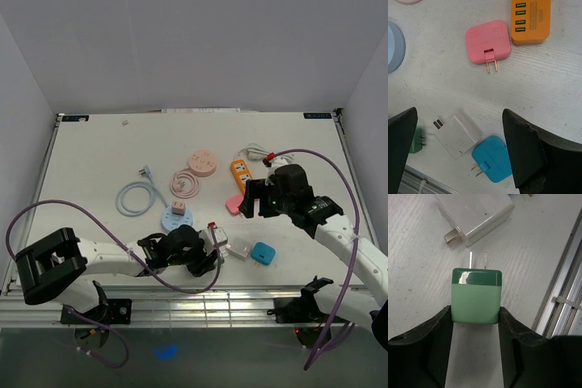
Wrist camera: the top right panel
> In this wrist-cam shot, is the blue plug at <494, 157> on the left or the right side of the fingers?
right
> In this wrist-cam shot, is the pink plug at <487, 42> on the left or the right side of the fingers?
right
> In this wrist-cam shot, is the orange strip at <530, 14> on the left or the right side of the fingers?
right
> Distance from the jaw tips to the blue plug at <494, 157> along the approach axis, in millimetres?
7 millimetres
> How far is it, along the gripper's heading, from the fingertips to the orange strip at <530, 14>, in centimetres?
13.7 centimetres
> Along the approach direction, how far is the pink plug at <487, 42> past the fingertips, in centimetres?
13.7 centimetres
